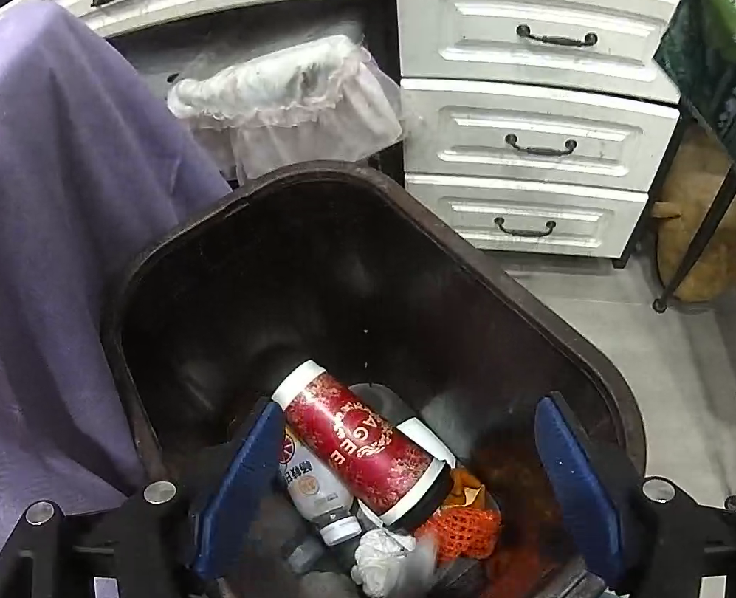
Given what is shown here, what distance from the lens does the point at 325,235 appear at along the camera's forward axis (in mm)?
332

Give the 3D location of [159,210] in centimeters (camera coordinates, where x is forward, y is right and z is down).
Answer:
(29.1, -14.8, -6.1)

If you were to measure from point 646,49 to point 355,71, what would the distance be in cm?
40.5

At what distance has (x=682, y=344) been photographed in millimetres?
729

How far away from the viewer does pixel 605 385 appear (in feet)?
0.616

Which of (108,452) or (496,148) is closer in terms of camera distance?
(108,452)

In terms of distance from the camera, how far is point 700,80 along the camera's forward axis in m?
0.076

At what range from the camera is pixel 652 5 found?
0.403 meters

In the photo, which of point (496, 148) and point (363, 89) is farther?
point (496, 148)

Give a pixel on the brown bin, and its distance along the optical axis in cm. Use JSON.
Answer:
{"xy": [587, 358], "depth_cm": 19.7}

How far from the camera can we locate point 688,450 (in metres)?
0.610

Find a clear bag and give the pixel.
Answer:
[291,100]

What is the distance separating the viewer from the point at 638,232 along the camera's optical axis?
0.728 meters

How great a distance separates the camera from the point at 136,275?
260mm

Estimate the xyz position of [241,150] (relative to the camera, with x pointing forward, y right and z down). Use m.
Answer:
(0.669, -0.203, -0.230)

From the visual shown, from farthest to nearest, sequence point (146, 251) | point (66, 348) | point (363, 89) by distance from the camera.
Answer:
point (363, 89) → point (146, 251) → point (66, 348)

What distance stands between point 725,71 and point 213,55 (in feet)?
2.607

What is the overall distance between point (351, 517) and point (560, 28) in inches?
24.65

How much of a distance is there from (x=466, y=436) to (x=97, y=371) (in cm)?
30.6
